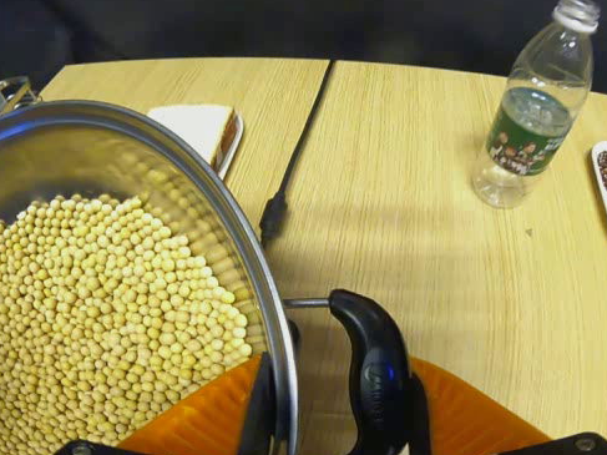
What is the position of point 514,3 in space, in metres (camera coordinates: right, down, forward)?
(0.248, -0.302, 0.372)

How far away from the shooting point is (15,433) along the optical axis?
6.28 inches

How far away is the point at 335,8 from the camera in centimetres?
43.1

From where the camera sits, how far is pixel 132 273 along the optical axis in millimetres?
208

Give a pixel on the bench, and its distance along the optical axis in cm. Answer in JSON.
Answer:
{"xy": [524, 330], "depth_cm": 31.4}

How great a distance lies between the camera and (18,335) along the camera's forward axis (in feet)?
0.622

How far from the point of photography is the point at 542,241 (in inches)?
14.07

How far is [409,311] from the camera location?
33.9 cm

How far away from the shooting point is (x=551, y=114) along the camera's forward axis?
244 millimetres

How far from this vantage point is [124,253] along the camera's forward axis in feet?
0.697

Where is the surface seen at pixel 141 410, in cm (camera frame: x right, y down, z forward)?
(-8.0, 10.3, 17.2)

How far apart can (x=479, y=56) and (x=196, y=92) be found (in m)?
0.376

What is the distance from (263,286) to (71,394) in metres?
0.140

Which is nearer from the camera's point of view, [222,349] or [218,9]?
[222,349]

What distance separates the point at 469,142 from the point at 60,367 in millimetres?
454

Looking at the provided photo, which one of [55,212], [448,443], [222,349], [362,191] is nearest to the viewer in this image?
[448,443]

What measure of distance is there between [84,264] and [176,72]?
1.387 ft

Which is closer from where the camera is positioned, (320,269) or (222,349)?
(222,349)
